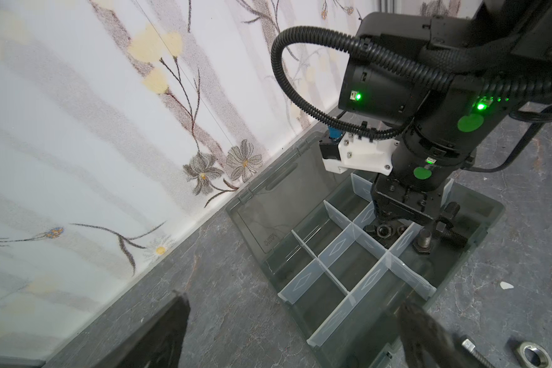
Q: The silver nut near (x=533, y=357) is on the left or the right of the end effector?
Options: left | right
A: right
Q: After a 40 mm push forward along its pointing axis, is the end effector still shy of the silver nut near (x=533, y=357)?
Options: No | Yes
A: Yes
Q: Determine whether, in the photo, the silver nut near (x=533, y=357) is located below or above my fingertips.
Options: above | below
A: below
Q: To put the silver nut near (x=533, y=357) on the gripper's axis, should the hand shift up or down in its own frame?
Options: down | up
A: down
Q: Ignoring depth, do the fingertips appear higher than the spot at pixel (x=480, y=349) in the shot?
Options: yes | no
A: yes
